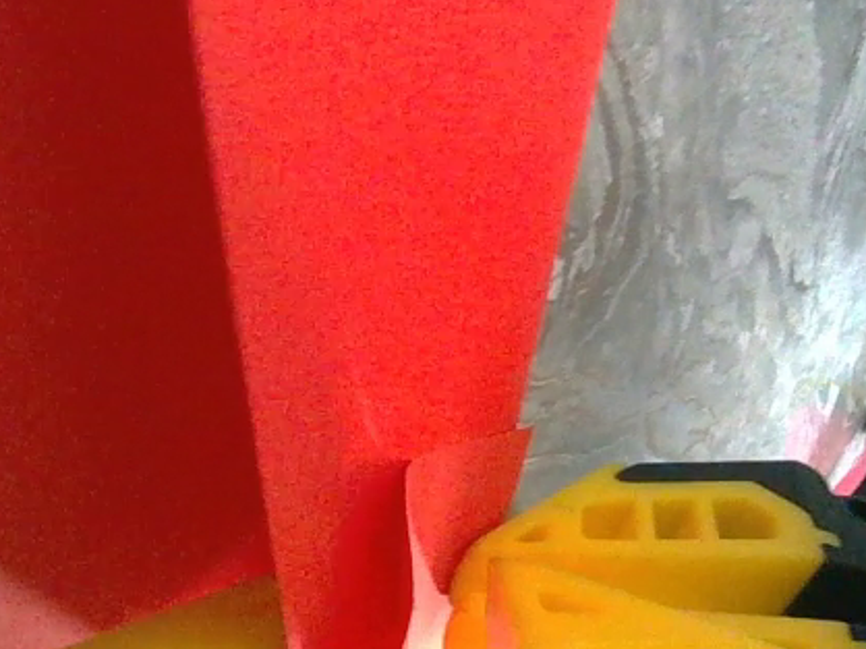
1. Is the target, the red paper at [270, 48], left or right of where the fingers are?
Left
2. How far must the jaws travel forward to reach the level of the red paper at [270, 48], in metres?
~0.016 m
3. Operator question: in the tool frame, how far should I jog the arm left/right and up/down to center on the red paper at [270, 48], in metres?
Left by 0.014 m; up by 0.059 m
